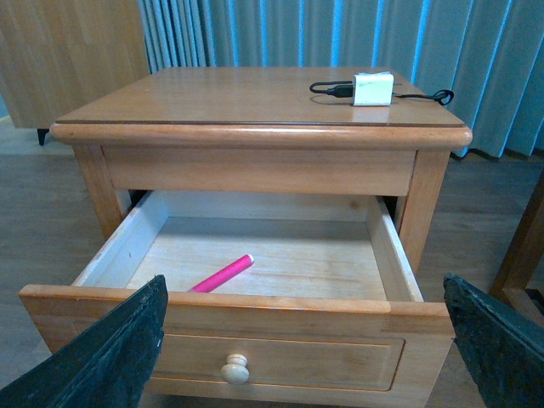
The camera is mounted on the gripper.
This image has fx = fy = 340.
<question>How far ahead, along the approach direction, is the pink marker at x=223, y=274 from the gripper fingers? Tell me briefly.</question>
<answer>26.1 cm forward.</answer>
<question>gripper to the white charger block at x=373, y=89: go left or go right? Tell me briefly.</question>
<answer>Going by the photo, right.</answer>
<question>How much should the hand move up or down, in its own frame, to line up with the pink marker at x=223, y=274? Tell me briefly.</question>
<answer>Move 22.4 cm down.</answer>
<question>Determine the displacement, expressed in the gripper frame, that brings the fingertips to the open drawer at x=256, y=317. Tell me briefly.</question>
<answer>That's 2.2 cm left, 14.5 cm down and 11.7 cm forward.</answer>
